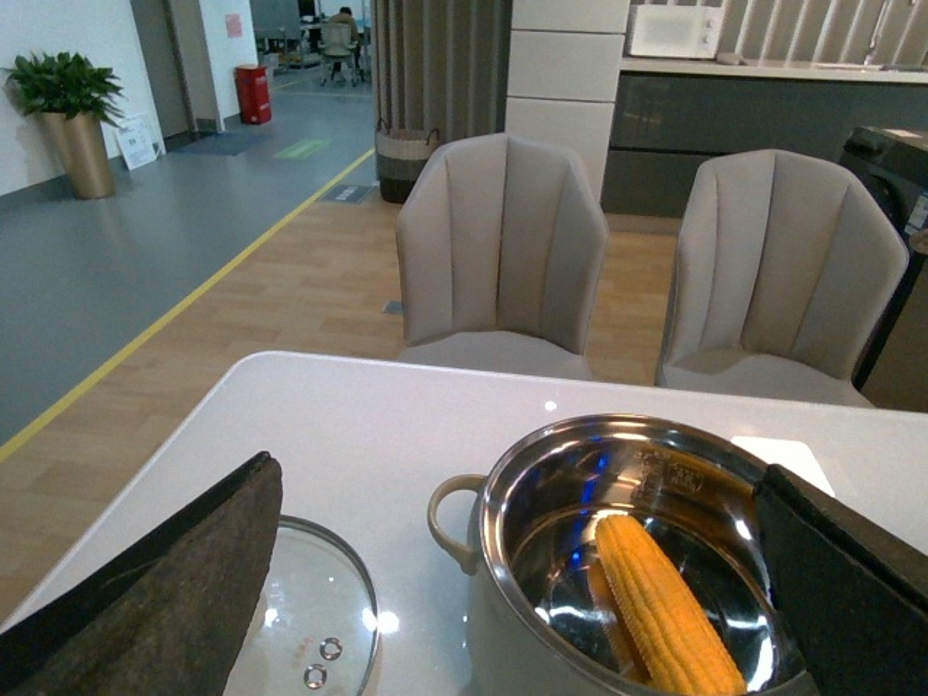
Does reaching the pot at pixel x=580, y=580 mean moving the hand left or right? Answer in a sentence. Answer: For the pot at pixel x=580, y=580, it's right.
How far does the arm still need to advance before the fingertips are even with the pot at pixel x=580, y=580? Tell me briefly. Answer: Approx. 9.0 in.
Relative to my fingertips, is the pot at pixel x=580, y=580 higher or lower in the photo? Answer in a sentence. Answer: The pot at pixel x=580, y=580 is lower in the photo.
